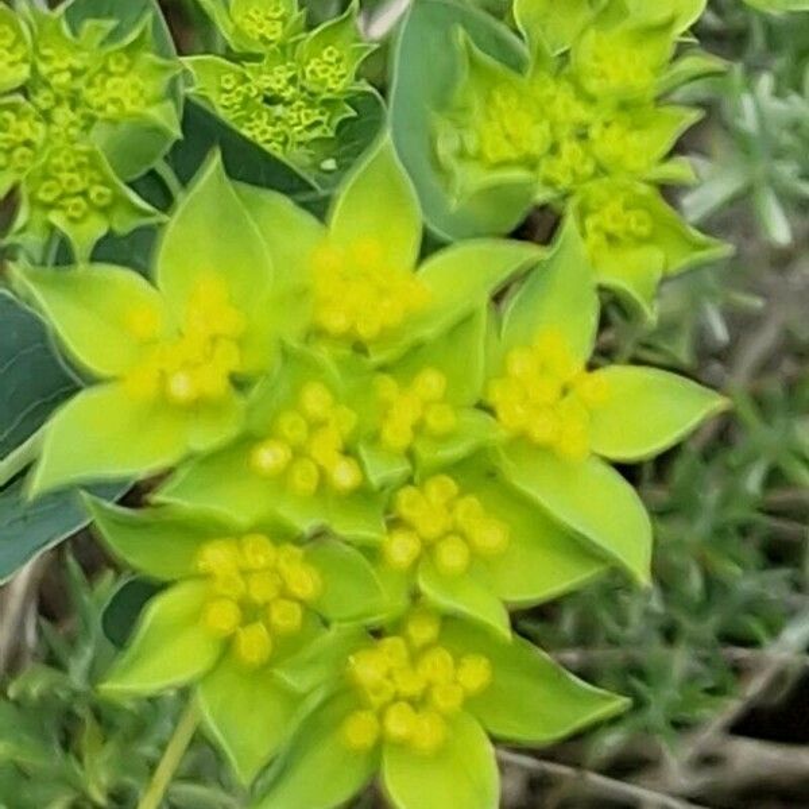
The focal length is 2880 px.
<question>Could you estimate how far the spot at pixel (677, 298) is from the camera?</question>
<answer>The camera is 13.2 cm from the spot at pixel (677, 298).</answer>
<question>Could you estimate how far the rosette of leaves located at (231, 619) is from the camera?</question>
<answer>The camera is 10.9 cm from the rosette of leaves located at (231, 619).</answer>
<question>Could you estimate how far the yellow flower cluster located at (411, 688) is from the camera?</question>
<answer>The camera is 11.0 cm from the yellow flower cluster located at (411, 688).</answer>
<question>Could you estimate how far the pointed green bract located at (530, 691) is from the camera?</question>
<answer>The camera is 11.1 cm from the pointed green bract located at (530, 691).</answer>
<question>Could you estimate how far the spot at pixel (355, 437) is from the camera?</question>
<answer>The camera is 10.8 cm from the spot at pixel (355, 437).</answer>
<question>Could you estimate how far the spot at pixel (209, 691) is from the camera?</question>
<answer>The camera is 10.9 cm from the spot at pixel (209, 691).</answer>
